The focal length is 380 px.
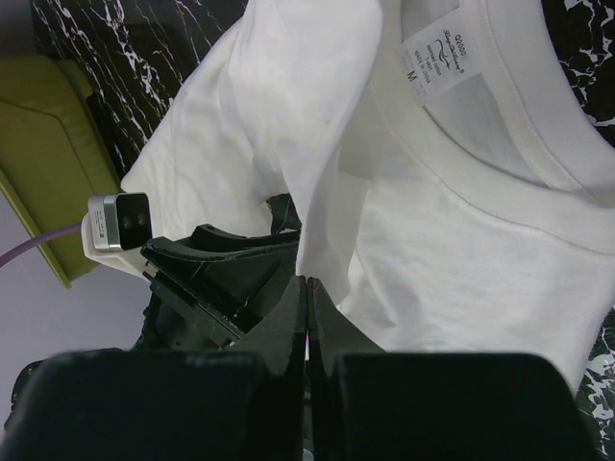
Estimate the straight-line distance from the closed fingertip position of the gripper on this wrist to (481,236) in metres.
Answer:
0.112

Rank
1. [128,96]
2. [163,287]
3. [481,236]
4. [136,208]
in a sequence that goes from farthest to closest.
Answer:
1. [128,96]
2. [136,208]
3. [163,287]
4. [481,236]

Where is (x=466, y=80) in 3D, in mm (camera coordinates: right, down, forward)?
(71, -70, 170)

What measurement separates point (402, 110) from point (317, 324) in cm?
15.1

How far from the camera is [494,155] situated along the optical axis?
0.181 meters

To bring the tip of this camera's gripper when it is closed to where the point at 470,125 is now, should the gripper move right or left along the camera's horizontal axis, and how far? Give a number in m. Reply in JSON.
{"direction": "right", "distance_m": 0.079}

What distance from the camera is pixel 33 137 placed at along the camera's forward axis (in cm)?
52.9

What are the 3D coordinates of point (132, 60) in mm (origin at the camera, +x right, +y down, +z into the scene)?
(-205, -199, 426)

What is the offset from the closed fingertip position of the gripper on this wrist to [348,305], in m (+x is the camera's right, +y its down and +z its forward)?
(0.033, 0.040, 0.166)

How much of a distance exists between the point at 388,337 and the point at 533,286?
0.115 metres

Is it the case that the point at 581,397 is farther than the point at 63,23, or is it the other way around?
the point at 63,23

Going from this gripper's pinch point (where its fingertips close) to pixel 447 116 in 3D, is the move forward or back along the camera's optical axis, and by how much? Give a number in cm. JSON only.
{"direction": "forward", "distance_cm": 3.8}

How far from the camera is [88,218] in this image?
0.270 metres

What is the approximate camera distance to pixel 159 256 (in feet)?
0.820

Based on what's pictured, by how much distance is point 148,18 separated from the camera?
1.167 feet

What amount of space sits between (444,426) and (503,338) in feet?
0.759

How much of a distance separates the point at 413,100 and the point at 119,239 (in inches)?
8.56

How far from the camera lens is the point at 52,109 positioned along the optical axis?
53.8 centimetres

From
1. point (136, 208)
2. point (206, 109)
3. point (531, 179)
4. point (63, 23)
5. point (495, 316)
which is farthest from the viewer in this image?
point (63, 23)

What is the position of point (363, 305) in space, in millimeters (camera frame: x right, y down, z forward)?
(41, 57, 299)

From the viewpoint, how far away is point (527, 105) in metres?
0.161

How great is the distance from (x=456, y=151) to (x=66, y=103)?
23.05 inches

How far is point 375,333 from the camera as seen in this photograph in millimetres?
289

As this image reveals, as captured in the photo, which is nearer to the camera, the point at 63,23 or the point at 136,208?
the point at 136,208

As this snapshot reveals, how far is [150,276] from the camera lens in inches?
10.18

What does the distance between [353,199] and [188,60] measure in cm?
21.4
